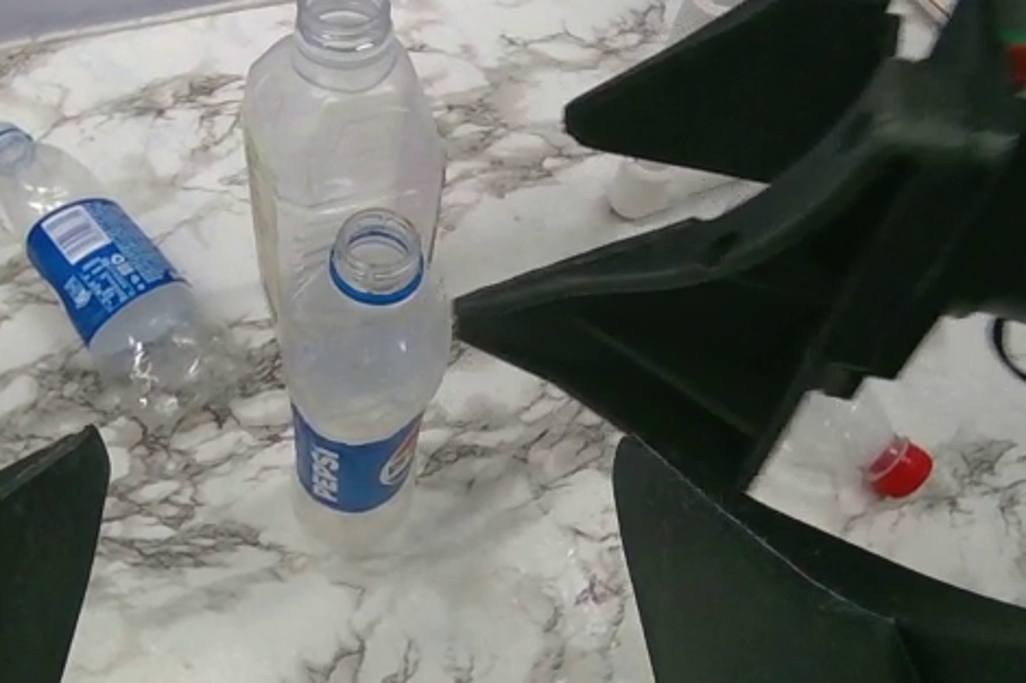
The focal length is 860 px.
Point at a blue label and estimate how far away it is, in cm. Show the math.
Location: (92, 254)
Edge pixels: (56, 287), (141, 230)
Span in pixels = √((141 - 56)² + (287 - 230)²) = 102 px
Actual span ≈ 5.7 cm
Distance = focal length × actual span / span in pixels = 860 × 5.7 / 102 = 48.1 cm
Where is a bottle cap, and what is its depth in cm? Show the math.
Location: (902, 468)
Edge pixels: (878, 493), (922, 448)
Span in pixels = √((922 - 878)² + (493 - 448)²) = 63 px
Actual span ≈ 3.4 cm
Distance = focal length × actual span / span in pixels = 860 × 3.4 / 63 = 46.4 cm
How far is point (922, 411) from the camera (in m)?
0.524
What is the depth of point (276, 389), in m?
0.499
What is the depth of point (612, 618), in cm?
44.5
